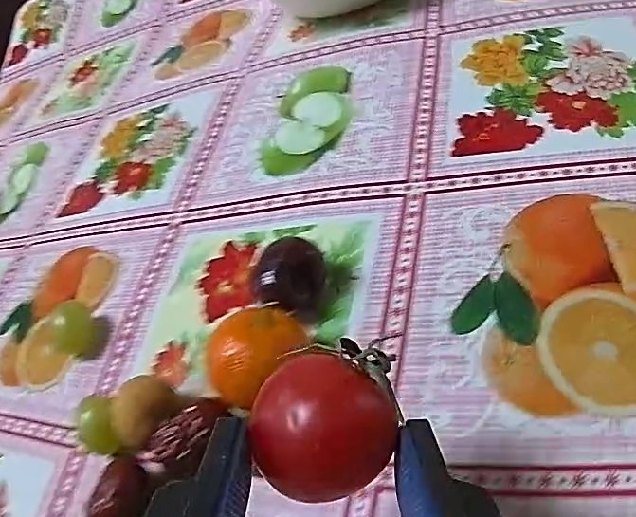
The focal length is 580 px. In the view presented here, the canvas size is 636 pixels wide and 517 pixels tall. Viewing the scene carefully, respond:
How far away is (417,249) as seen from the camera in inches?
8.64

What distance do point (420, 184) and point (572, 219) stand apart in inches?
2.66

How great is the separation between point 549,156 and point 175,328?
0.17 meters

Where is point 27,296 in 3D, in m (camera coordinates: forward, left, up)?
(0.303, 0.165, -0.020)

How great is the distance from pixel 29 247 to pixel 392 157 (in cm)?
23.3

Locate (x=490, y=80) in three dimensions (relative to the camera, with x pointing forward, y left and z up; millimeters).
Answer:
(268, -84, 88)

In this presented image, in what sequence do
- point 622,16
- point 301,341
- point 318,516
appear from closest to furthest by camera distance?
point 318,516 < point 301,341 < point 622,16

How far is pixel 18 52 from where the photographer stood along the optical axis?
56.5cm

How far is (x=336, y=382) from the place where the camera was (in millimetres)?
114

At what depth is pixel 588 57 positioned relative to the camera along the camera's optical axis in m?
0.25

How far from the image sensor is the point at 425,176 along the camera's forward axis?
243 mm

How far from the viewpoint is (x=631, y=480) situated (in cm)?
13.5

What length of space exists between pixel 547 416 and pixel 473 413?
2.3 cm

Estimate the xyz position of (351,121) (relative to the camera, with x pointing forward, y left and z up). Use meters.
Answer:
(0.285, -0.016, 0.068)

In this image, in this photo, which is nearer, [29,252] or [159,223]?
[159,223]

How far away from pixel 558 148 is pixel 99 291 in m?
0.22

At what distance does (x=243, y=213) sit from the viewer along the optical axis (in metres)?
0.27

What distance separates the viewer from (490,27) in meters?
0.29

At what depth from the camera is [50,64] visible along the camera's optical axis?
0.53m

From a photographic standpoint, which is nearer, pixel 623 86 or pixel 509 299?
pixel 509 299

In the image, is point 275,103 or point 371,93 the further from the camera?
point 275,103

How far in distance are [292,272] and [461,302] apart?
0.198 feet

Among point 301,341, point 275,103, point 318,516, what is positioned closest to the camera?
point 318,516
